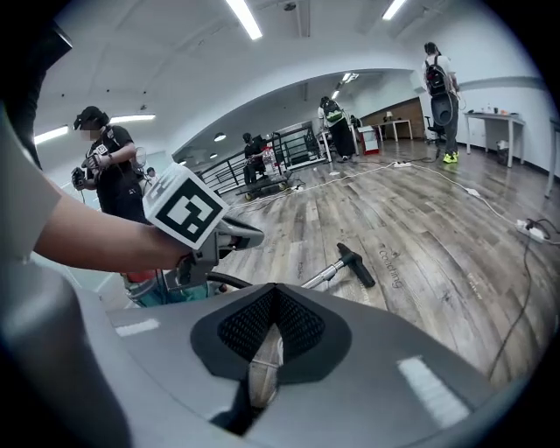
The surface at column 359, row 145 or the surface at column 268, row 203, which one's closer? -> Closer: the surface at column 268, row 203
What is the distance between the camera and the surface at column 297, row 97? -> It's about 4.85 meters away.
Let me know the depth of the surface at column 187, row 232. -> Its depth is about 0.13 meters.
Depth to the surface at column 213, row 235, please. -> It's about 0.17 meters away.
